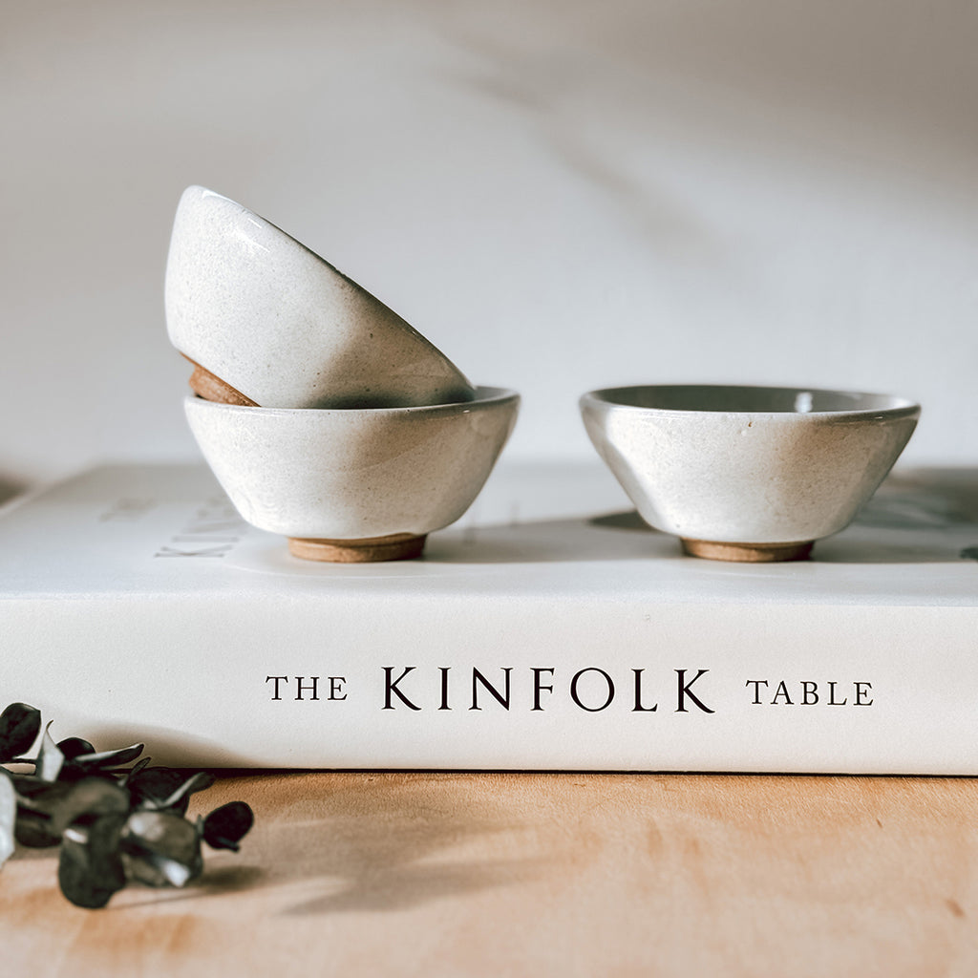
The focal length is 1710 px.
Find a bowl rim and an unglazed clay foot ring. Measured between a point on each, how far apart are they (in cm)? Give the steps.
Bowl rim: pixel (793, 415), depth ≈ 35.6 cm
Unglazed clay foot ring: pixel (359, 548), depth ≈ 38.5 cm
Gap in the image plane ≈ 9.7 cm
Depth gap = 38.5 − 35.6 = 2.9 cm
Straight-line distance = √(gap in the image plane² + depth gap²) = √(9.7² + 2.9²) = 10.1 cm
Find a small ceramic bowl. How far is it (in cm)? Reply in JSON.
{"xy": [747, 461], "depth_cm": 36.0}
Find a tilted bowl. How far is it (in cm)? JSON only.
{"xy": [287, 319], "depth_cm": 34.6}
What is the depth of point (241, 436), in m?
0.36
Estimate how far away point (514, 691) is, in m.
0.35
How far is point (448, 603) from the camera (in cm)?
34.5
